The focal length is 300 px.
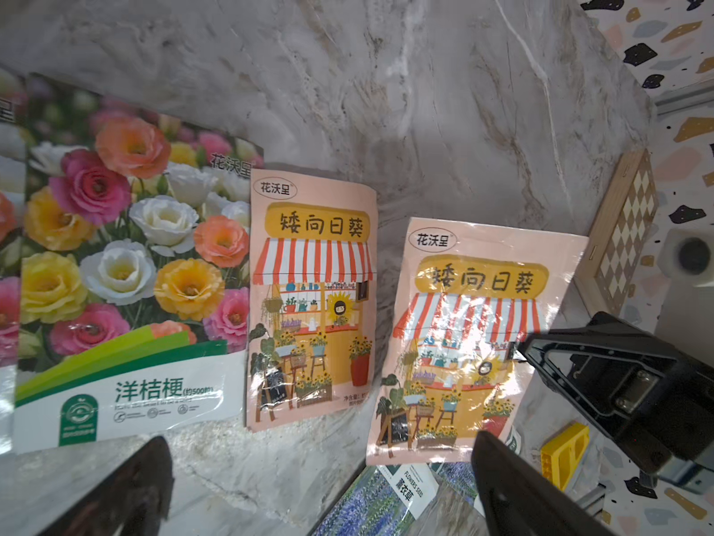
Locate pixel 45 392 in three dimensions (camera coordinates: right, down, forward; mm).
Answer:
(-159, 59, 133)

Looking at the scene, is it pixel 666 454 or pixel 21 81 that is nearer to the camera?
pixel 21 81

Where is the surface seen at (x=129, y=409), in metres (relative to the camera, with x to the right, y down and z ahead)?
(-0.131, 0.076, 0.156)

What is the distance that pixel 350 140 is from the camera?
0.240 m

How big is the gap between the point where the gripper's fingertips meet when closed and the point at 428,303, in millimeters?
113

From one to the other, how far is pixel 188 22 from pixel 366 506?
37.2 cm

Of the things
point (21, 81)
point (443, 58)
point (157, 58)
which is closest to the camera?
point (21, 81)

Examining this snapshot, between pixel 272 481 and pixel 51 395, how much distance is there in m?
0.152

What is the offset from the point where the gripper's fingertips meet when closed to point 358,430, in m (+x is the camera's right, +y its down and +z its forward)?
(0.011, 0.081, 0.171)

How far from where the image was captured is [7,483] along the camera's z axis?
0.414ft

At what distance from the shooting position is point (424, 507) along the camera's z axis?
0.326 metres

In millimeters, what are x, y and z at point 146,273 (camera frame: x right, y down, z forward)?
(-121, 3, 159)

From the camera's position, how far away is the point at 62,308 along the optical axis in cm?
13.6

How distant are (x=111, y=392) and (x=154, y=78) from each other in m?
0.165

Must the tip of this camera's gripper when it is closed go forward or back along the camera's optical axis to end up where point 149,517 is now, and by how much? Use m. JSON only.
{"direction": "back", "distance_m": 0.019}

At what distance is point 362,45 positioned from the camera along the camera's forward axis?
0.241 m

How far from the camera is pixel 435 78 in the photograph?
292 millimetres

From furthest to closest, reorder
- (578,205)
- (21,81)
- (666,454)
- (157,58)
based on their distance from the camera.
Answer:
(578,205) > (666,454) > (157,58) > (21,81)

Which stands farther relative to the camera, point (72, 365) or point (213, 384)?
point (213, 384)

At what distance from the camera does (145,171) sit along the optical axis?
6.15 inches

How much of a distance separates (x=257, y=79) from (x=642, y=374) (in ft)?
0.978

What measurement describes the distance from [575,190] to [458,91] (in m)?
0.282

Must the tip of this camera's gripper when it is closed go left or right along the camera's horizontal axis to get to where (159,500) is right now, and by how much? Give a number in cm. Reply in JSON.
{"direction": "left", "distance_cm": 4.5}

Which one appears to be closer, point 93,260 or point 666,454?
point 93,260

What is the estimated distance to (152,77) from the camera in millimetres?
157

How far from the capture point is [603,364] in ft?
0.713

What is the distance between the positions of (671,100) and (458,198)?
2.080ft
